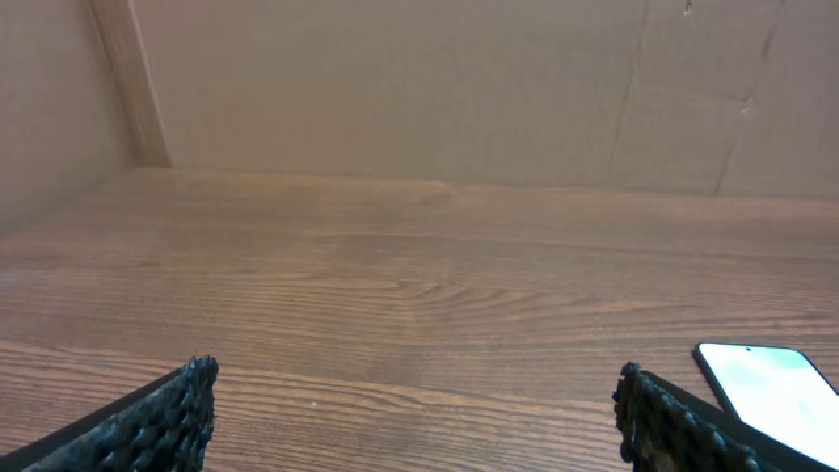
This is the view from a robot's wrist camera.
[INFO] the phone near (770, 387) left/right of gripper: Right.
[INFO] measured depth of the phone near (770, 387): 289 millimeters.
[INFO] vertical error from the tool axis to the phone near (770, 387), wrist view: 148 millimeters down.
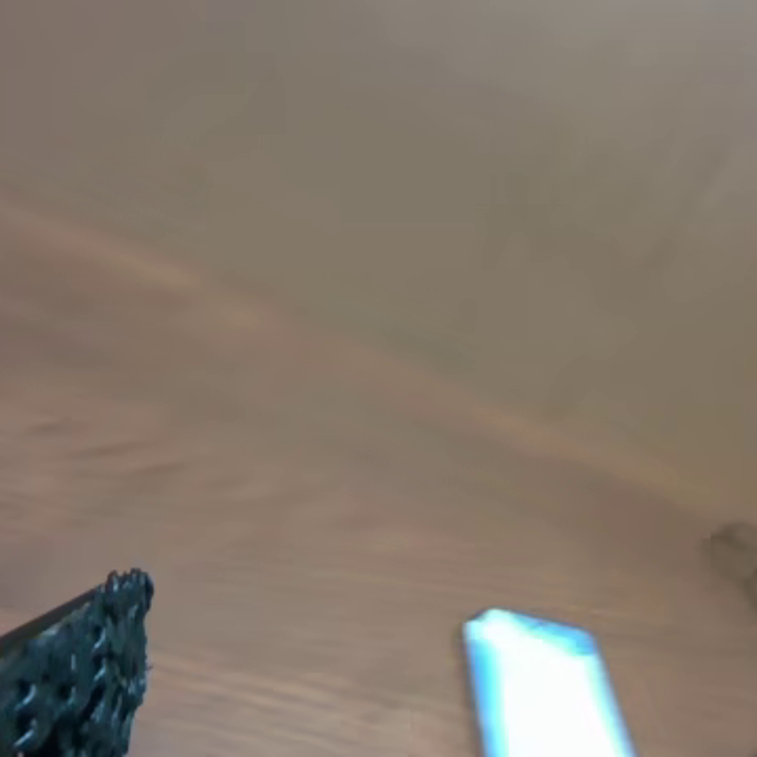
[INFO] the phone near (547, 711) left/right of gripper: Right.
[INFO] measured depth of the phone near (547, 711): 357 millimeters.
[INFO] vertical error from the tool axis to the phone near (547, 711), wrist view: 241 millimeters down.
